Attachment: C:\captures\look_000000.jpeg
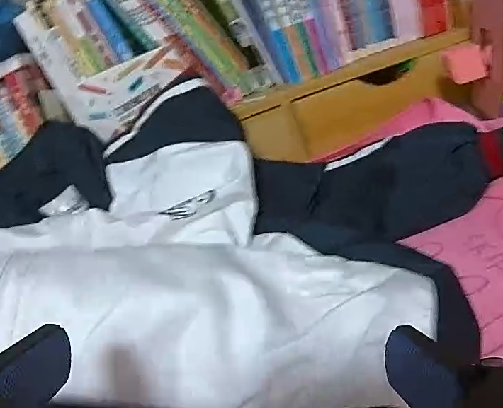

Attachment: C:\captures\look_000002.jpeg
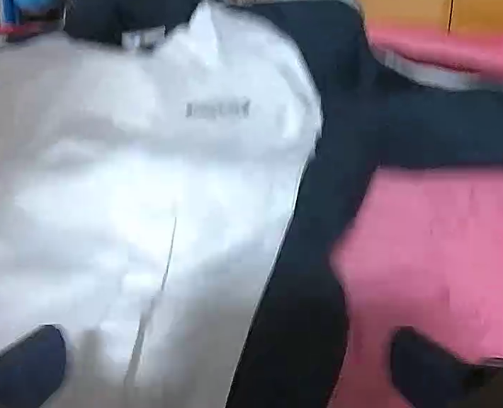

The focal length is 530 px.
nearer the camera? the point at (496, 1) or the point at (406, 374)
point at (406, 374)
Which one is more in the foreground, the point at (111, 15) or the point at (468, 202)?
point at (468, 202)
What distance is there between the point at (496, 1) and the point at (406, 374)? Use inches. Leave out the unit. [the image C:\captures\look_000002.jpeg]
22.6
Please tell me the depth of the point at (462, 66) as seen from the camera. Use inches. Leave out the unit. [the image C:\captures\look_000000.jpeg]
18.4
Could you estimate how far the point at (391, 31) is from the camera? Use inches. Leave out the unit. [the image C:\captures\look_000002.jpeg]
22.8
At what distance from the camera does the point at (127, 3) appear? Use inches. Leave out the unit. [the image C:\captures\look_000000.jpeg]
22.1
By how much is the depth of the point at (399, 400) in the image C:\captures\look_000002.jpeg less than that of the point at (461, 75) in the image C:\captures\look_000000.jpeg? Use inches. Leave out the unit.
12.0
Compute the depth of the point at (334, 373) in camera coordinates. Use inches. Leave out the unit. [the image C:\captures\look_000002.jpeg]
7.0
